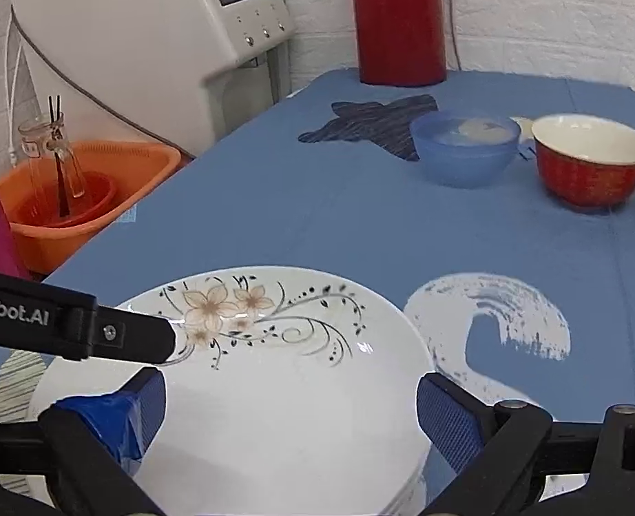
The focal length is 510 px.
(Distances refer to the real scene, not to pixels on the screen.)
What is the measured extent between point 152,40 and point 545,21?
2.013ft

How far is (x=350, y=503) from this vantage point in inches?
6.77

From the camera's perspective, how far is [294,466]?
0.674ft

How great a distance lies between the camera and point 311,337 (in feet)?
0.854

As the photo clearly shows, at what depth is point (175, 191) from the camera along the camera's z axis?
488mm

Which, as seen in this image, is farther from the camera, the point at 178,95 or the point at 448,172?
the point at 178,95

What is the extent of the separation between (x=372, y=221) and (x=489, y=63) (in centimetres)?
52.9

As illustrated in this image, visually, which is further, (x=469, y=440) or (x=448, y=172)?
(x=448, y=172)

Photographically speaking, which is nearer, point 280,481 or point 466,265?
point 280,481

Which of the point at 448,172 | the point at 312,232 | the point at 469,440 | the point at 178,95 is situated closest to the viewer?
the point at 469,440

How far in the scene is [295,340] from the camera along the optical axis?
0.262 metres

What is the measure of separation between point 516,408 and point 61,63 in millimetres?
922

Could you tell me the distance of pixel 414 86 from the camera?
722 mm

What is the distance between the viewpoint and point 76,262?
0.394 metres

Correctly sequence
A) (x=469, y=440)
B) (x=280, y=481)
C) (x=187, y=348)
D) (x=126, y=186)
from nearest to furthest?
(x=469, y=440)
(x=280, y=481)
(x=187, y=348)
(x=126, y=186)

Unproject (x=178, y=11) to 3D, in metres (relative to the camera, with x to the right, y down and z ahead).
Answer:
(-0.198, -0.354, 0.658)

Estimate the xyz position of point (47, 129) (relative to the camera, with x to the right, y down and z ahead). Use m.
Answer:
(-0.407, -0.194, 0.685)

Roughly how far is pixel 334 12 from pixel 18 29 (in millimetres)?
588

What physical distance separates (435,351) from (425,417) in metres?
0.160

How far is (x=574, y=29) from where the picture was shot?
0.684 meters

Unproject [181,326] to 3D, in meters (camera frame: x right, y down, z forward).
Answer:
(-0.074, 0.037, 0.273)

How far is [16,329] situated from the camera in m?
0.119

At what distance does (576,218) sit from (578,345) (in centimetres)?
15.0
